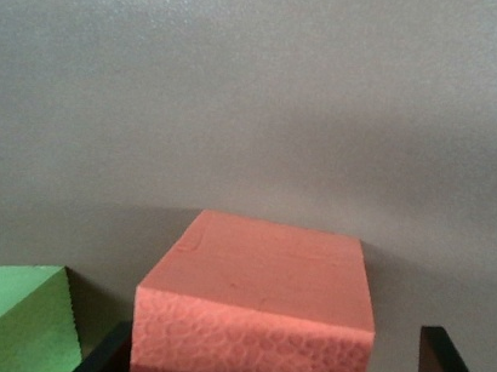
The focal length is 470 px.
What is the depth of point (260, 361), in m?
0.118
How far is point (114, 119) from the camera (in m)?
0.167
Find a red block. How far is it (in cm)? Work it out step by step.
Pixel: (252, 330)
Endpoints: (133, 331), (370, 349)
Span in pixels = √((370 − 133)² + (349 − 331)²) = 238 px
Physical span ≈ 5.9 cm
Distance from the camera = focal length × physical span ÷ span in pixels = 470 × 5.9 ÷ 238 = 11.7 cm
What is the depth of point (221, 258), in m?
0.139
